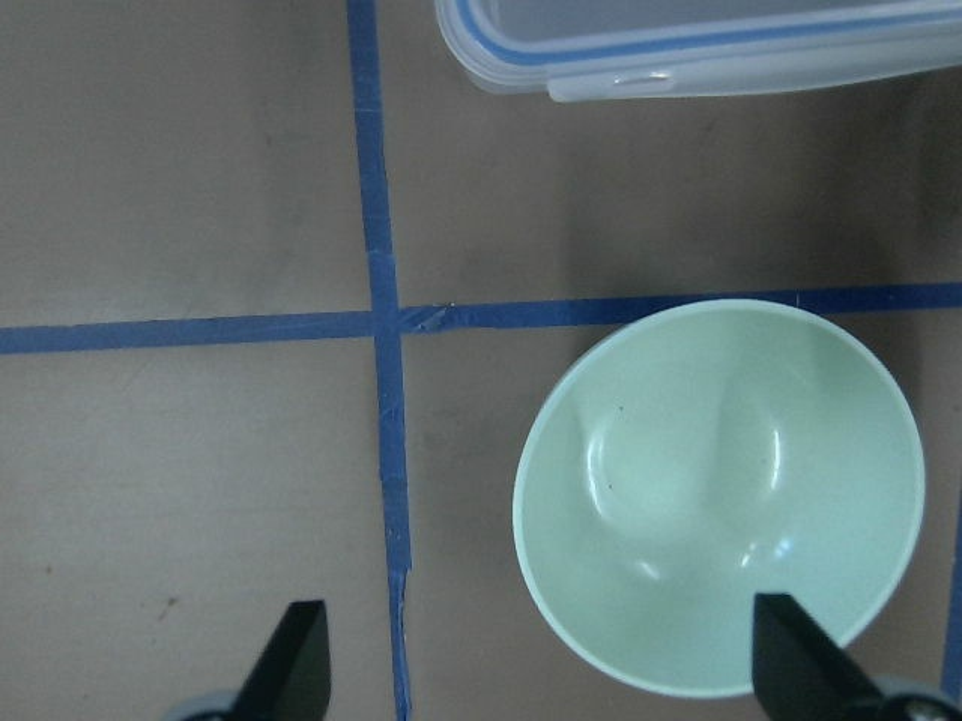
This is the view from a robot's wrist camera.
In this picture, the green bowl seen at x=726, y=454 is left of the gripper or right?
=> right
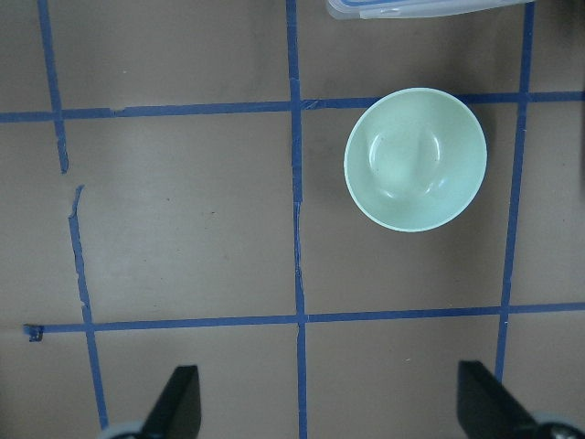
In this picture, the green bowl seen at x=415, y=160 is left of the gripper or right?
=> right
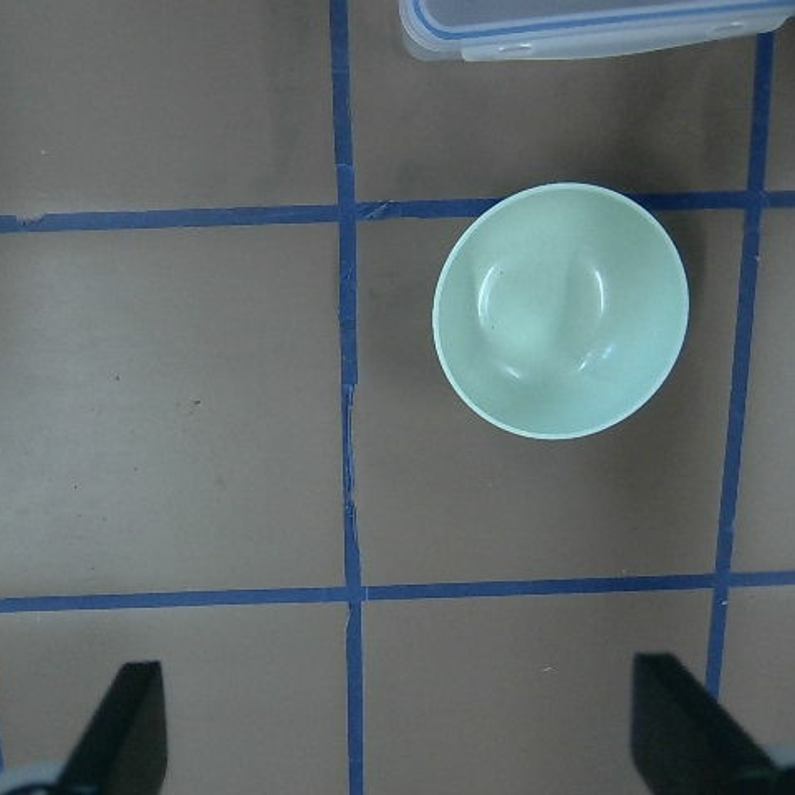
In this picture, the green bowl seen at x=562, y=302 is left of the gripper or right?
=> right
